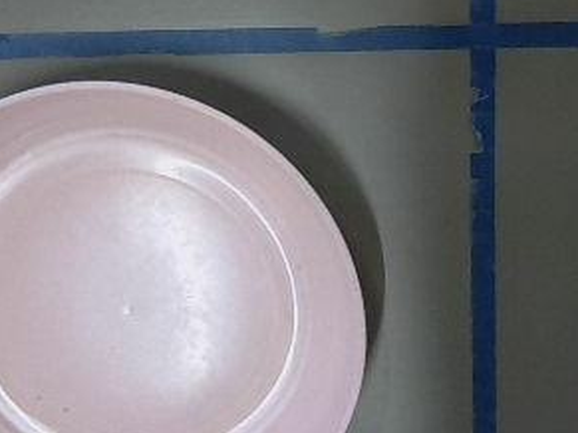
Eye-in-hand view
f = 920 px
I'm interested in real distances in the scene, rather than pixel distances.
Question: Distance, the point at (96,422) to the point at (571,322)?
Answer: Estimated: 210 mm.

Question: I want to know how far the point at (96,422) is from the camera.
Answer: Its depth is about 421 mm.

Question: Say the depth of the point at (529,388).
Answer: It's roughly 395 mm from the lens.

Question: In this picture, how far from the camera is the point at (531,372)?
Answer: Its depth is about 392 mm.

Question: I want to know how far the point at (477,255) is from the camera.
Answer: The camera is 380 mm from the point at (477,255).

